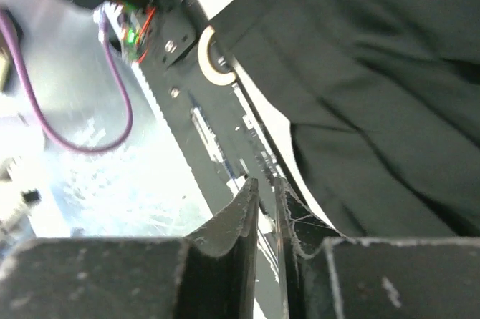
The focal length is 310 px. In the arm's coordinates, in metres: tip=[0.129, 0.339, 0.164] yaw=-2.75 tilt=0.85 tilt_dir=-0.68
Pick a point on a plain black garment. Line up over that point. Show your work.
Plain black garment: pixel (413, 66)
Going straight down, the gripper lands at: (340, 146)
Offset right in the image ≈ 0.052 m
Offset up in the image ≈ 0.064 m
Image right, in the arm's axes = (cos(yaw), sin(yaw)) = (cos(-2.75), sin(-2.75)) = (-0.924, -0.382)
Image up, in the arm's axes = (-sin(yaw), cos(yaw)) = (0.382, -0.924)
Move = offset right * image right + offset up * image up = 0.052 * (-0.924, -0.382) + 0.064 * (0.382, -0.924) = (-0.024, -0.079) m
Goal = tip + move = (0.129, 0.339) + (-0.024, -0.079) = (0.105, 0.260) m
Distance to move = sqrt((-0.024)^2 + (-0.079)^2) = 0.083 m
Lined up to begin with (within 0.02 m)? 0.083 >= 0.02, so no
